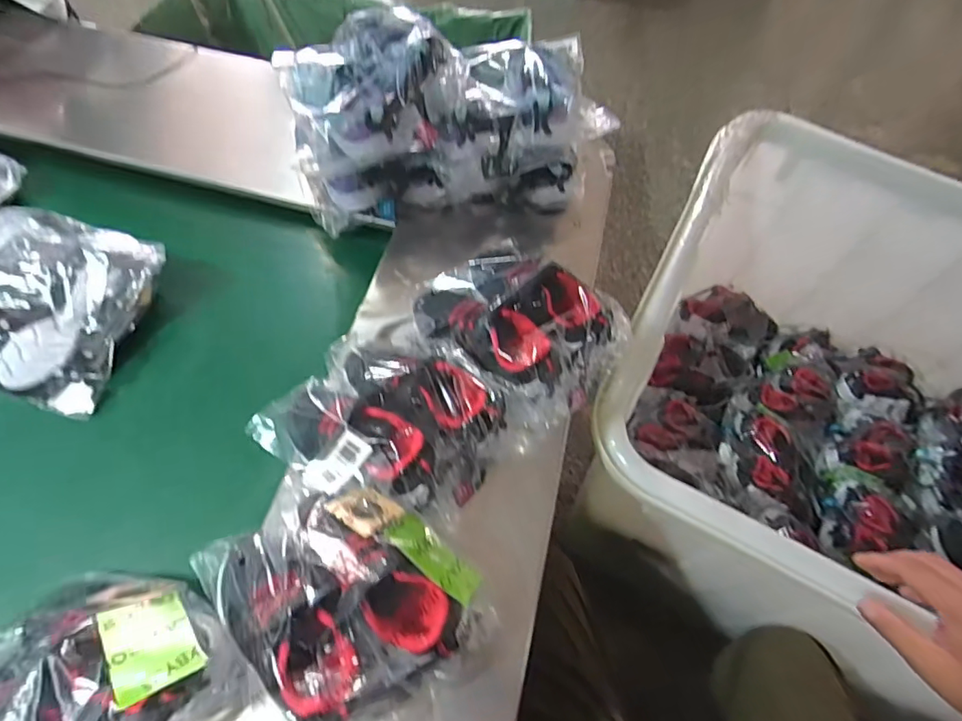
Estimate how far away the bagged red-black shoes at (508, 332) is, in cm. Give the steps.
Edges: (440, 273), (604, 371)
Real size ~ 18.8 cm
Size in the image = sqrt((604 - 440)**2 + (371 - 273)**2) = 191 px
Focal length ~ 530 px
Depth = focal length * real size / size in the image = 530 * 18.8 / 191 = 52.2 cm
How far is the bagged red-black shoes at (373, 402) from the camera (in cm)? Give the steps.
Edges: (270, 404), (483, 482)
Real size ~ 19.9 cm
Size in the image = sqrt((483 - 270)**2 + (482 - 404)**2) = 227 px
Depth = focal length * real size / size in the image = 530 * 19.9 / 227 = 46.5 cm
